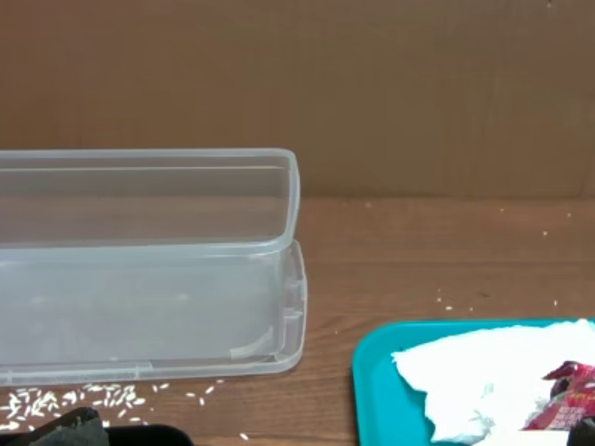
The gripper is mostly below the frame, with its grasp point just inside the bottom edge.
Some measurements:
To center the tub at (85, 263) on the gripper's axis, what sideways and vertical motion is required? 148 millimetres left, 51 millimetres down
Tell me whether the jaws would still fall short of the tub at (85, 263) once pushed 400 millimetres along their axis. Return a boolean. false
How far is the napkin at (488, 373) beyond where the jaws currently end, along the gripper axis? 191 millimetres
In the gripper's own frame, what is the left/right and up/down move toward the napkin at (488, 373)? 100 millimetres right, 139 millimetres down
